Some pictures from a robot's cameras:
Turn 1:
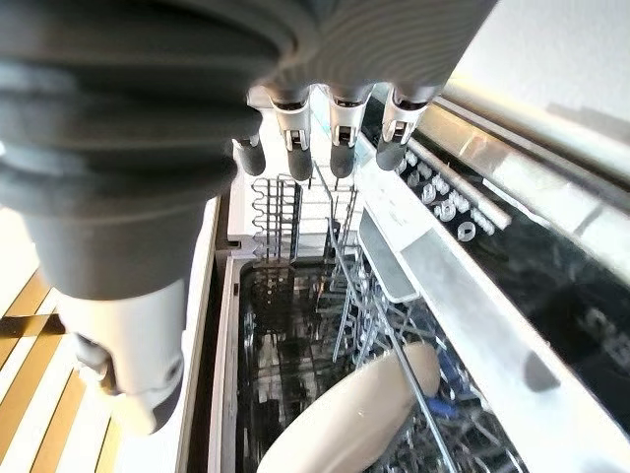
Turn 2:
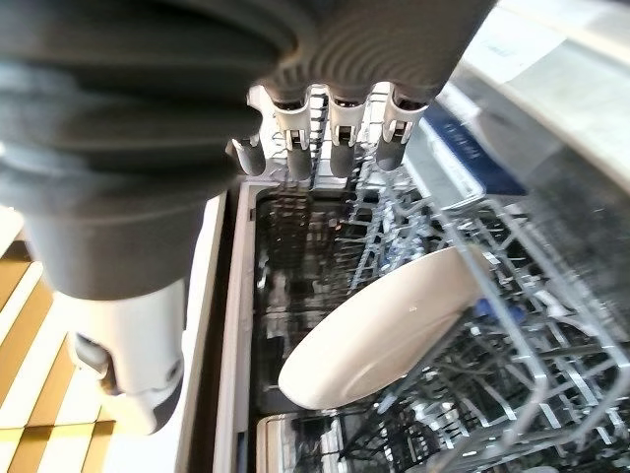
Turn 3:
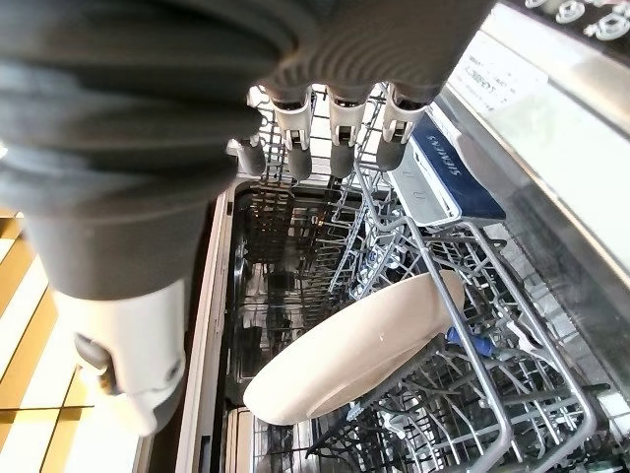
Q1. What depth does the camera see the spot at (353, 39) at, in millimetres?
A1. about 65 millimetres

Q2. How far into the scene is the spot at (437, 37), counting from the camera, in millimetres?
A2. about 67 millimetres

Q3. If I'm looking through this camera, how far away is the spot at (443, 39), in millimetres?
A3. about 67 millimetres

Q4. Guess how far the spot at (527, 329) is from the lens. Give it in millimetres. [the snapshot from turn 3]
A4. about 163 millimetres

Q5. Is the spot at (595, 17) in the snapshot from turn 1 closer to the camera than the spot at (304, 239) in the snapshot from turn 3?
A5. yes

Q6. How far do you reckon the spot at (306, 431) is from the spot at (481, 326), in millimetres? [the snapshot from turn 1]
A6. about 134 millimetres

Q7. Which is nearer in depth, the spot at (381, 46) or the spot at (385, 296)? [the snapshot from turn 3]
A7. the spot at (381, 46)

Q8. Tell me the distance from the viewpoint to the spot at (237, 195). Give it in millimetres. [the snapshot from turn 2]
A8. about 526 millimetres

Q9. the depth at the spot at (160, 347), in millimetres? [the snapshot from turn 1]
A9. about 70 millimetres

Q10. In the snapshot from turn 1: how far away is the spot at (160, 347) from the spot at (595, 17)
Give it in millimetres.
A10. about 192 millimetres

